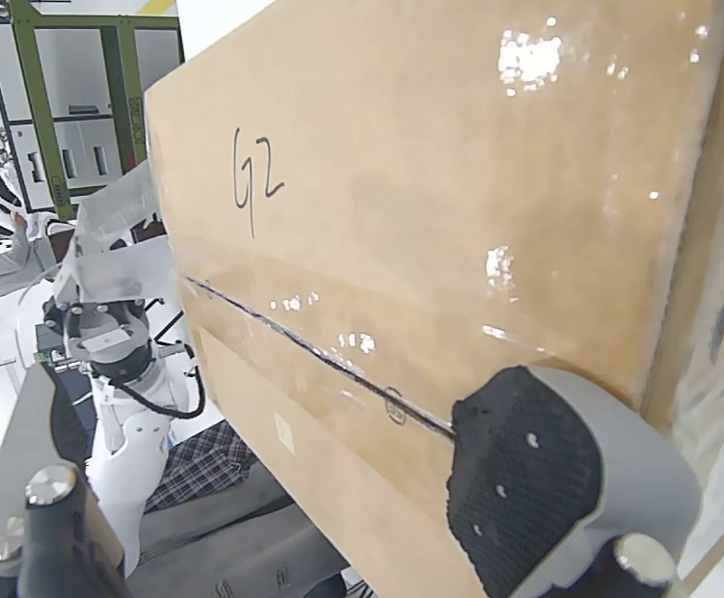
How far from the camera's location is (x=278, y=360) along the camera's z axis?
209 mm

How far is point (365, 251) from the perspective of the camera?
0.131m

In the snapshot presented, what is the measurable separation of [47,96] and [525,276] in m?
2.102

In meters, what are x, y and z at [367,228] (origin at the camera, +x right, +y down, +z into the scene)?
(0.001, -0.019, 0.128)

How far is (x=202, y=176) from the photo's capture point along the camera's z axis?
0.735 ft

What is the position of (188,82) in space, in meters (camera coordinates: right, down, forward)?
(-0.082, -0.101, 0.213)

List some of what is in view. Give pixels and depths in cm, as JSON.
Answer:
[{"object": "box", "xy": [433, 168], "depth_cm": 10.3}]

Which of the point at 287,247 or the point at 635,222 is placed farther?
the point at 287,247

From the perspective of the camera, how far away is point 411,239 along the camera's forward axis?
0.115 metres

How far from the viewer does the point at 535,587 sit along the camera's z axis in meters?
0.073

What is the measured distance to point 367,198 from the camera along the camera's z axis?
0.125 metres

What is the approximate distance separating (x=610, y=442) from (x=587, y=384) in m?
0.012

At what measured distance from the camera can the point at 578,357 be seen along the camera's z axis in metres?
0.086

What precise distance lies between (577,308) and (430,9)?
6.3 centimetres

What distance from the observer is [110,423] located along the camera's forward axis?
18.28 inches

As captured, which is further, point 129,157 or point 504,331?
point 129,157

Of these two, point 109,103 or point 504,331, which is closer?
point 504,331
